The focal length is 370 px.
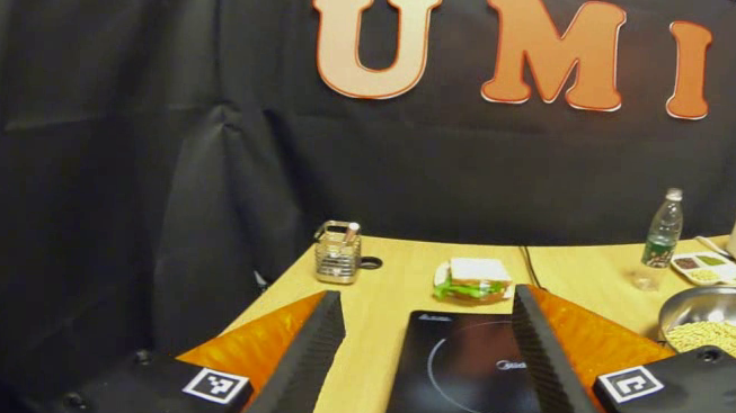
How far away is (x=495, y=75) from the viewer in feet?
2.632

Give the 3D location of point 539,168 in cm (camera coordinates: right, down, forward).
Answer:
(42.4, -9.6, 82.0)

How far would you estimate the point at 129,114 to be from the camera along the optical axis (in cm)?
65.3

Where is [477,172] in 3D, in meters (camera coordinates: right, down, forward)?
(0.270, -0.091, 0.861)

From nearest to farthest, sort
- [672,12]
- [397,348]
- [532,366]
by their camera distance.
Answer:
[532,366] → [397,348] → [672,12]

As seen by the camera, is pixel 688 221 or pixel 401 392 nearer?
pixel 401 392

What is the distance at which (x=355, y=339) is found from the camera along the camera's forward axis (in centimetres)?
46.9

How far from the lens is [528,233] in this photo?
2.844 feet

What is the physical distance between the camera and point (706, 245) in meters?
0.645

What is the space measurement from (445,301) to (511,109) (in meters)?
0.557

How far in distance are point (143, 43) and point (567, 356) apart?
0.936m

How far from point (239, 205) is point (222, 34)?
58.8 centimetres

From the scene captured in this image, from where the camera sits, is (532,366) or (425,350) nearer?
(532,366)

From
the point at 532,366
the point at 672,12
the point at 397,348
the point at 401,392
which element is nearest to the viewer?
the point at 532,366

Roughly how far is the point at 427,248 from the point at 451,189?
0.625 ft

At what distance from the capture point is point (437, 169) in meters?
0.885

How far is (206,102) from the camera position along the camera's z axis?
90.9 cm

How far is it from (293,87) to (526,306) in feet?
3.156

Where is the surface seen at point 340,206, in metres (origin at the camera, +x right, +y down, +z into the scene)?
(-0.075, 0.002, 0.992)

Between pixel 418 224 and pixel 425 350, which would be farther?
pixel 418 224

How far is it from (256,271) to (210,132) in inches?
19.99

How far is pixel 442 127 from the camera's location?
0.862 metres

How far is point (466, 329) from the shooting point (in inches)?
17.36
